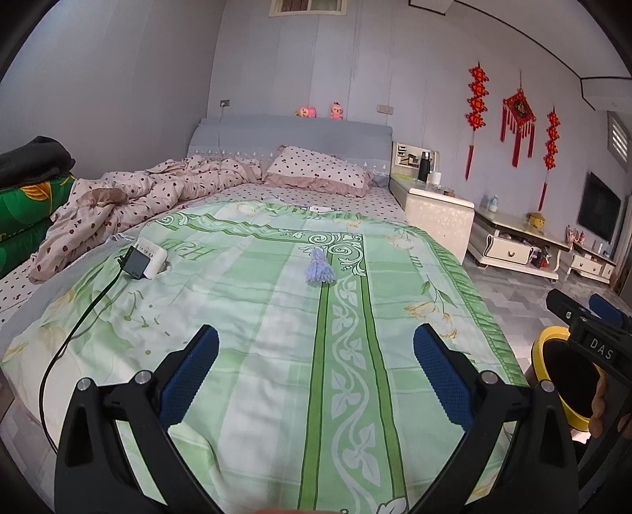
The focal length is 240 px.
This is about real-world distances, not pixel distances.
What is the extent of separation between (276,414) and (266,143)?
2175 mm

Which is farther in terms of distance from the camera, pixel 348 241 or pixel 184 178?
pixel 184 178

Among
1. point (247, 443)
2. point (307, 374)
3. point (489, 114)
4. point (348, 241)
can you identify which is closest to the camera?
point (247, 443)

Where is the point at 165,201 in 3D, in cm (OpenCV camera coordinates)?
(-74.2, -27.1, 99.6)

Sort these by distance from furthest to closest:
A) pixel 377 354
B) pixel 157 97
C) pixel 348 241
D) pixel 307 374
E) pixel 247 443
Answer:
pixel 157 97, pixel 348 241, pixel 377 354, pixel 307 374, pixel 247 443

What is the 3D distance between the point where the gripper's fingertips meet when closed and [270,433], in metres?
0.17

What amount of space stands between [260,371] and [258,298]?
0.590 ft

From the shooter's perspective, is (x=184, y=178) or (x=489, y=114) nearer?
(x=184, y=178)

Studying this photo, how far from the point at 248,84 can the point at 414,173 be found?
1967mm

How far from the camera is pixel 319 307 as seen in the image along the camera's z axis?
0.44 m

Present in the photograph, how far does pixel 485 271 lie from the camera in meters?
1.81

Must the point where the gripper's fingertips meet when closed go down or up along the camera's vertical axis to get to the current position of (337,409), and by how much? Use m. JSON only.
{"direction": "down", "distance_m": 0.139}

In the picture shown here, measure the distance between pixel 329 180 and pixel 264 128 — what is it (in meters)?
0.97

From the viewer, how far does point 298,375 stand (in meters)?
0.29

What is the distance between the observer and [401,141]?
6.990ft

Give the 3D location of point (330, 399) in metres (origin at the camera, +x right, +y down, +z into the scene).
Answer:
(0.015, 0.168, 0.251)

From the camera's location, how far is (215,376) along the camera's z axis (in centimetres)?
26.3

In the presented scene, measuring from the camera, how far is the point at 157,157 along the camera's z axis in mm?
1712

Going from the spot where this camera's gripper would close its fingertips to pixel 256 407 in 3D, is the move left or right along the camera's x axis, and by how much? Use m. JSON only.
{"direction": "left", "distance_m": 0.068}

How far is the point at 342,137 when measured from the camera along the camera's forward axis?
196.6 centimetres

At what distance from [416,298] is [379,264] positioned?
0.16 metres

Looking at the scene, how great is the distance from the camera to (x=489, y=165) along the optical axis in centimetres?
201.8

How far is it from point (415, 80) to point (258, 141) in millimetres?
1698

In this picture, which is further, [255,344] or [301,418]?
[255,344]

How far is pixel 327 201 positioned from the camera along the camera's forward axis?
1.45 meters

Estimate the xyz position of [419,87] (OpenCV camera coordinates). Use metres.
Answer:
(1.027, -1.691, 1.844)

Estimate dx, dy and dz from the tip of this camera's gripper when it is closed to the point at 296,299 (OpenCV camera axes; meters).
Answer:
(-0.039, 0.046, 0.323)
